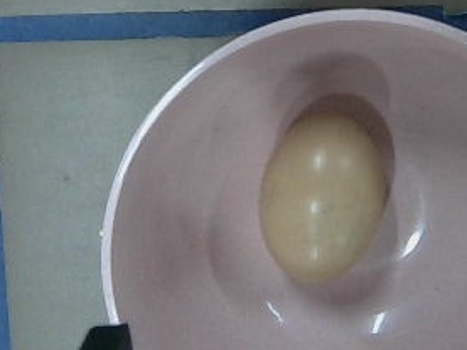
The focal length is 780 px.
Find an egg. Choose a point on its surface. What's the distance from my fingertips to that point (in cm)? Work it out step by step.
Where the fingertips would meet: pixel (365, 341), depth ~ 16.0 cm
Egg: pixel (324, 180), depth ~ 25.7 cm
Ahead = object depth - fingertip depth = 25.7 - 16.0 = 9.7 cm
Right of the fingertips ~ -0.6 cm
Down from the fingertips ~ -1.8 cm
Distance = sqrt(ahead**2 + right**2 + down**2) = sqrt(9.7**2 + (-0.6)**2 + (-1.8)**2) = 9.9 cm
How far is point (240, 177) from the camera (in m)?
0.285
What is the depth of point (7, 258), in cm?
30.3
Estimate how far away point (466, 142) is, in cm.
27.0
